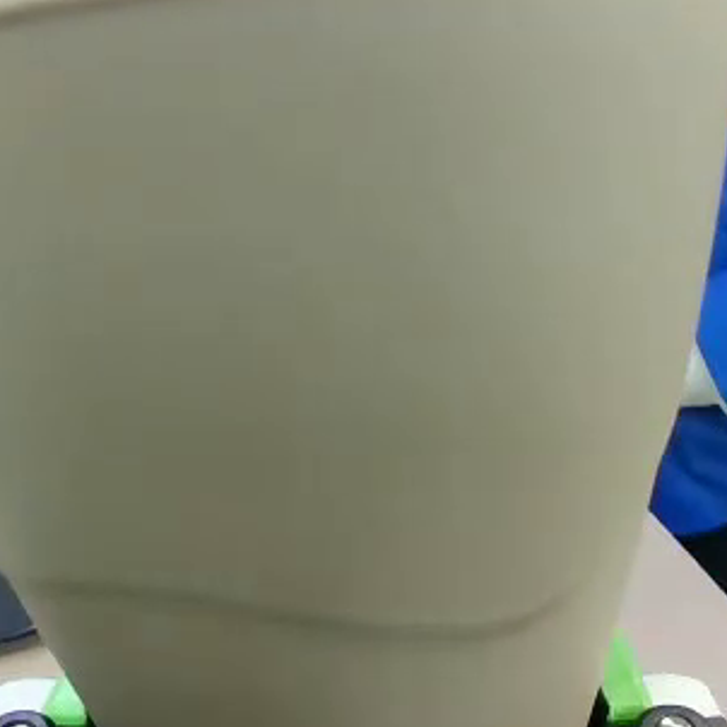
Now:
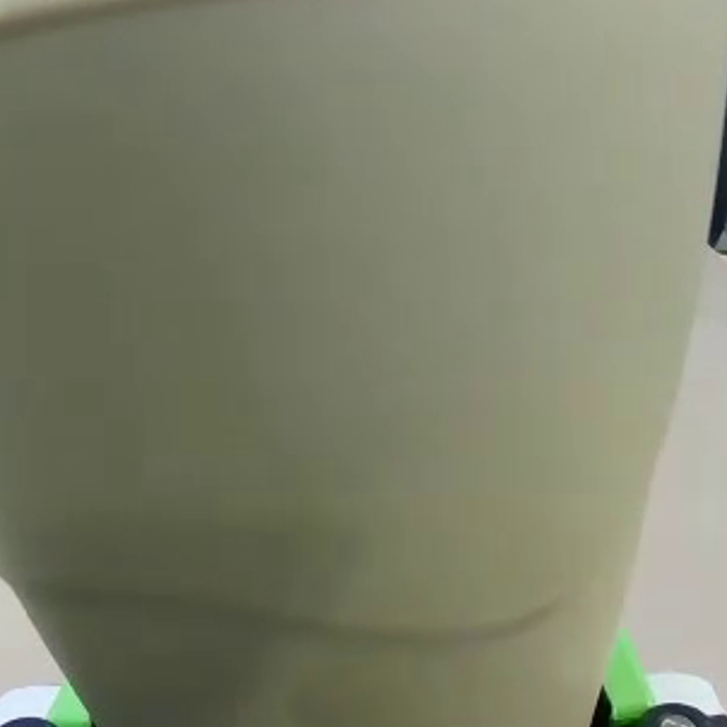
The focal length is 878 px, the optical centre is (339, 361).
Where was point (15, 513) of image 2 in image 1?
on the gripper
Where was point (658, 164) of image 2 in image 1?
on the gripper
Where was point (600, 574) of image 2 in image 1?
on the gripper
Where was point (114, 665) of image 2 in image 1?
on the gripper
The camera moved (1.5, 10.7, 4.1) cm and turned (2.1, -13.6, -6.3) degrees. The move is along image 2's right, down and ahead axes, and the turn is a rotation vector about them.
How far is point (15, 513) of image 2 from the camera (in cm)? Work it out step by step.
Same point in image 1: it moves with the camera, so can't triangulate
Depth ~ 6.9 cm
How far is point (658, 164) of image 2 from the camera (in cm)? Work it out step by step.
Same point in image 1: it moves with the camera, so can't triangulate
Depth ~ 5.7 cm
